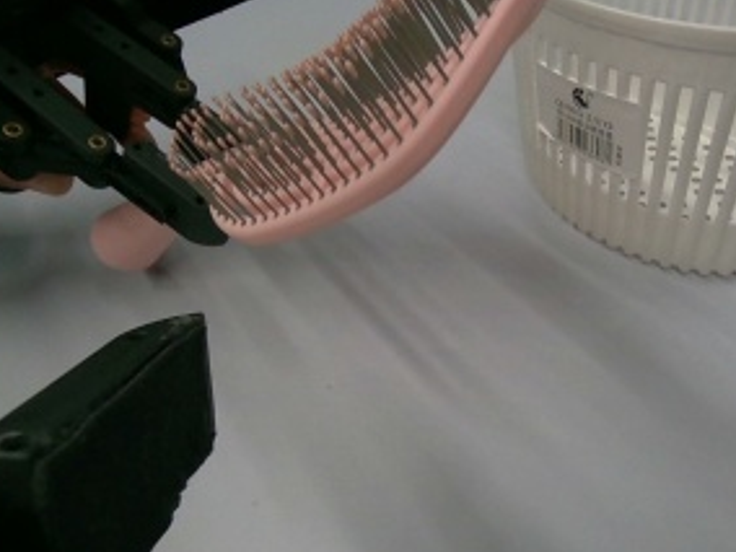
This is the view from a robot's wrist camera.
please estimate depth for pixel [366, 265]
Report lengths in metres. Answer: 0.258 metres
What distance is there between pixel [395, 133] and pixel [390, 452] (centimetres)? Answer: 11.6 centimetres
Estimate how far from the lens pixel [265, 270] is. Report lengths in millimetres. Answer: 273 millimetres
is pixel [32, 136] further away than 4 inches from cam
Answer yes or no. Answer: Yes
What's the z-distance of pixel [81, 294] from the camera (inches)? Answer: 11.6 inches
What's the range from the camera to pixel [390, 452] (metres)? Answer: 0.193 metres
